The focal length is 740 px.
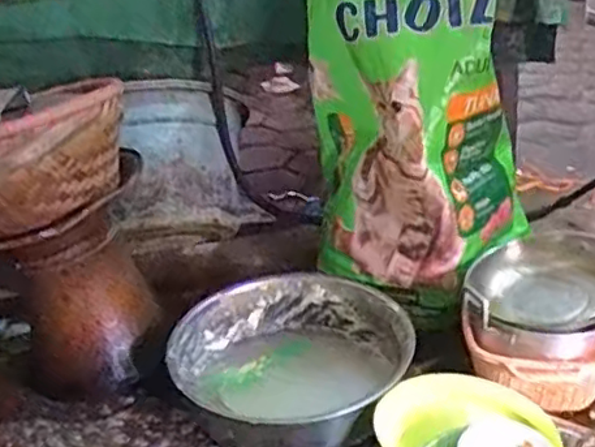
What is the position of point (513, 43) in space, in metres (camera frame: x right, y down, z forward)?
(0.440, -0.366, 1.532)

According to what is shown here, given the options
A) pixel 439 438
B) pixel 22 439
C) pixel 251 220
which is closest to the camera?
pixel 439 438

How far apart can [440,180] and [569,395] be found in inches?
14.83

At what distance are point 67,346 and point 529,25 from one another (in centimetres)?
108.3

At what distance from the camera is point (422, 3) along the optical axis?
1.132 m

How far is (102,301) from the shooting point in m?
1.207

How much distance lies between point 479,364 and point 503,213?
310 millimetres

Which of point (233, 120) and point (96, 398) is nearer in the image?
point (96, 398)

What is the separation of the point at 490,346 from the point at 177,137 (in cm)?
66.9

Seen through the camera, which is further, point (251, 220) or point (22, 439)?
point (251, 220)

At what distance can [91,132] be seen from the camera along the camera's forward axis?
1.017 m

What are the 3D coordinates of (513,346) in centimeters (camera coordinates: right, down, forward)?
(31.6, 17.9, 109.8)

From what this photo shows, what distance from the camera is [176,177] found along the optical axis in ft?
4.587

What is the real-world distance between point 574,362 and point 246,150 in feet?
3.971

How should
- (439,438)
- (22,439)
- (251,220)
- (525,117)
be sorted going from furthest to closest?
1. (525,117)
2. (251,220)
3. (22,439)
4. (439,438)

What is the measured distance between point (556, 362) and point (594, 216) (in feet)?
2.535

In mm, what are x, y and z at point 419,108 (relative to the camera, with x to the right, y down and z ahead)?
(185, -174, 1137)

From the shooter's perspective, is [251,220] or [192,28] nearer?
[192,28]

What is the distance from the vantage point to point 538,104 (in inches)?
96.34

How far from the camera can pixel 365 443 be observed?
1079mm

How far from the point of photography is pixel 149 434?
1192mm

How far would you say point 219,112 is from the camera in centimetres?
143.1

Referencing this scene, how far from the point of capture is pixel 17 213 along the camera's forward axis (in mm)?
1015
